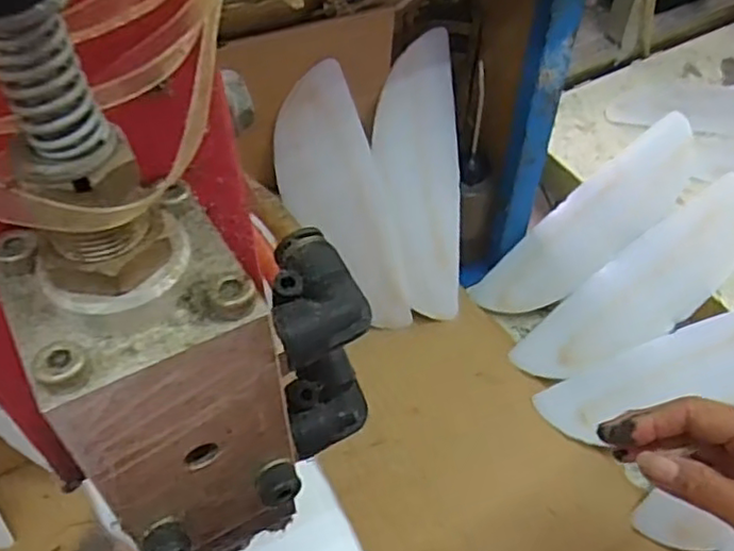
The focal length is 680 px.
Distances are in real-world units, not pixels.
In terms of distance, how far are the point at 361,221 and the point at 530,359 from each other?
0.573 ft

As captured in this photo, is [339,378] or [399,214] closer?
[339,378]

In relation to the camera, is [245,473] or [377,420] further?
[377,420]

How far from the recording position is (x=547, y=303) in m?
0.574

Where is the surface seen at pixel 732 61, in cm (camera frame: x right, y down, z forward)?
(37.6, -22.0, 71.3)

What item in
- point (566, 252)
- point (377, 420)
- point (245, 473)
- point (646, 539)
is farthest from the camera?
point (566, 252)

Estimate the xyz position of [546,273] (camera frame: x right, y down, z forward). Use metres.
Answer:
(0.152, -0.001, 0.579)

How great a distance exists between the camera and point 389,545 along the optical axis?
45.2cm

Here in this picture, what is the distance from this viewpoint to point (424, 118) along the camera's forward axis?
0.514m

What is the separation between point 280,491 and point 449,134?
43.0cm

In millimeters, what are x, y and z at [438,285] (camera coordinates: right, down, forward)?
(59, 9, 559)

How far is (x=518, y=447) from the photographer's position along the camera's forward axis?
0.500 m

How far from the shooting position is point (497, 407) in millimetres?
522

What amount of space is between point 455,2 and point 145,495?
0.472 metres

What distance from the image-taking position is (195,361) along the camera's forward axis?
0.330ft

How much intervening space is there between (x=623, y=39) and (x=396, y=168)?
0.331 meters

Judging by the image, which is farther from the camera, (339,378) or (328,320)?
(339,378)

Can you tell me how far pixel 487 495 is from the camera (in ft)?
1.567

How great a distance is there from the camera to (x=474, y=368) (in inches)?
21.46

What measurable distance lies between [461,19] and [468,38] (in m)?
0.015

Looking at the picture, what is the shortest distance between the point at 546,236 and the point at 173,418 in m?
0.518

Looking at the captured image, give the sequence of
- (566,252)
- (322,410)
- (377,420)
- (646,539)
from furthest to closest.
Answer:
(566,252), (377,420), (646,539), (322,410)

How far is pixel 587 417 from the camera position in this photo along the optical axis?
1.646 feet
